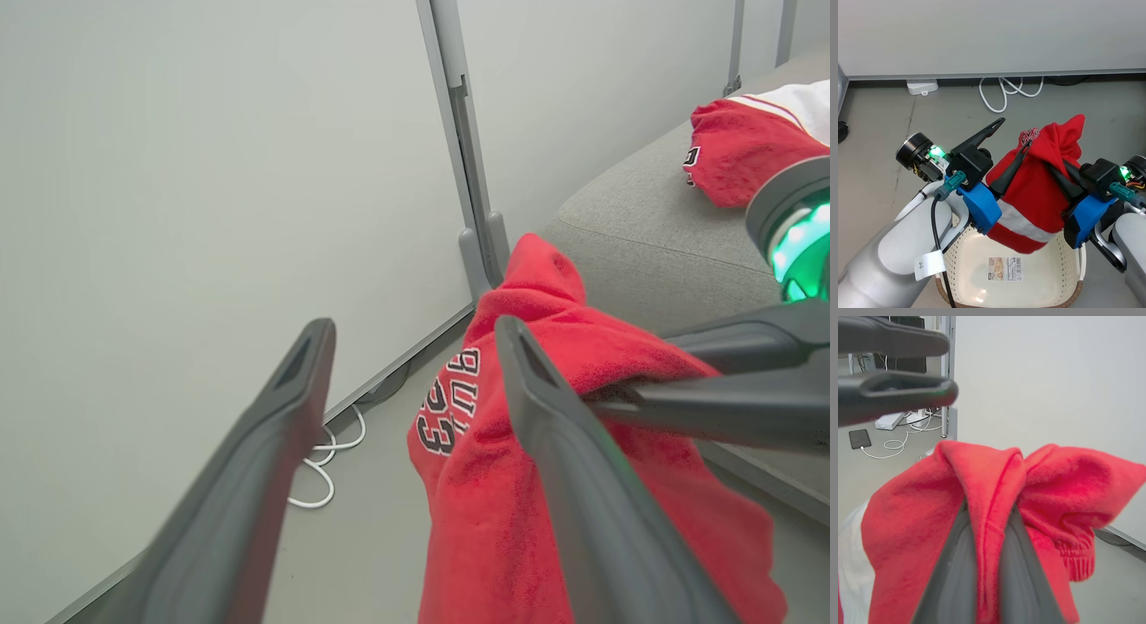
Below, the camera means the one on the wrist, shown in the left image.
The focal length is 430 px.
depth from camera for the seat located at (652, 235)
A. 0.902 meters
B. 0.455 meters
B
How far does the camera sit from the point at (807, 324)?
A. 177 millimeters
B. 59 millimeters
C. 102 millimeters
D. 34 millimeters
C
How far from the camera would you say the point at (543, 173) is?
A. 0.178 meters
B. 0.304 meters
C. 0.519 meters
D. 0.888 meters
D
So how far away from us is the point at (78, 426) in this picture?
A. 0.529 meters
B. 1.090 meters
A
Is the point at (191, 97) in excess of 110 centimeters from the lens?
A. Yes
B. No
B
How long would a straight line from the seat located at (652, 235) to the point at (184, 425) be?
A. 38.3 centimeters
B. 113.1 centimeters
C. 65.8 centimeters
C
